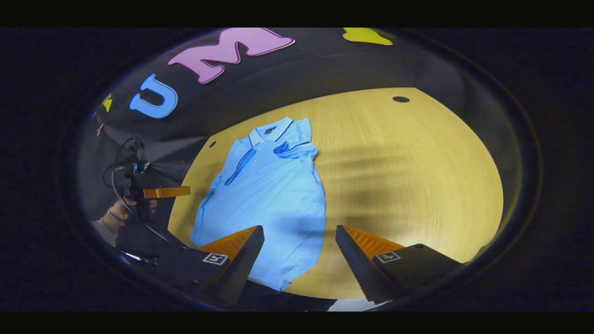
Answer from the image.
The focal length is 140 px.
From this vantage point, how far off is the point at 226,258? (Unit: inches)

about 2.7in

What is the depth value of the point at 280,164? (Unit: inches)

about 13.2in

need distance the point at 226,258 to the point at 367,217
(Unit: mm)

about 215mm

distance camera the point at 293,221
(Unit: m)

about 0.249m

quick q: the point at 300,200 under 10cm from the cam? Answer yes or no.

no

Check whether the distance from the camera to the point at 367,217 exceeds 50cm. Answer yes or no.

no

